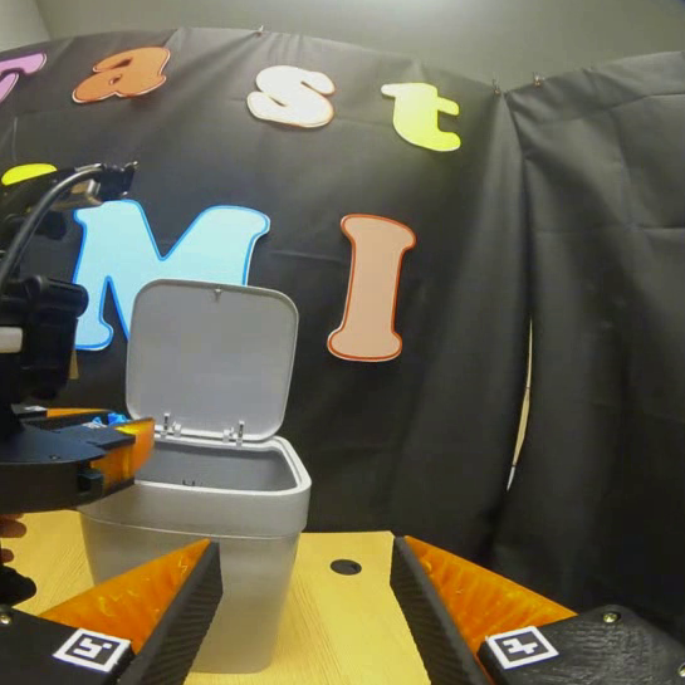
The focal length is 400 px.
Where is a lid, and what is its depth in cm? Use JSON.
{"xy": [209, 329], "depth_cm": 45.0}
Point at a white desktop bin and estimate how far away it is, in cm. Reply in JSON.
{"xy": [204, 405], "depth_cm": 47.2}
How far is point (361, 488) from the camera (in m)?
0.80
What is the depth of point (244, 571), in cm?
29.9
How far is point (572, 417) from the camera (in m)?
0.63
